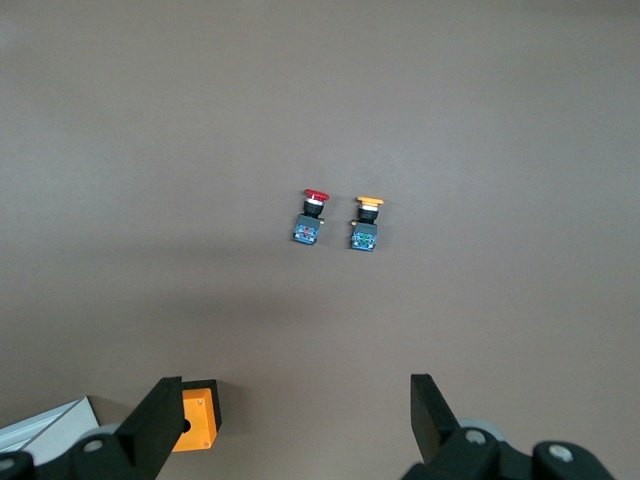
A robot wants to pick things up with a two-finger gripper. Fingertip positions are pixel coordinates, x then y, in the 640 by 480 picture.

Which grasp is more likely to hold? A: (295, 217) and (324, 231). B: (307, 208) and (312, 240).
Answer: A

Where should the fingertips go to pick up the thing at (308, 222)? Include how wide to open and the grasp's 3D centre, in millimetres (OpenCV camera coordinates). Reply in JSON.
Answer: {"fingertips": [[293, 212], [331, 221]], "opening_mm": 57, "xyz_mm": [-15, -37, 581]}

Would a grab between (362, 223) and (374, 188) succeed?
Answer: No

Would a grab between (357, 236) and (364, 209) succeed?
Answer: No

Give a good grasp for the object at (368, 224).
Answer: [[345, 220], [382, 226]]

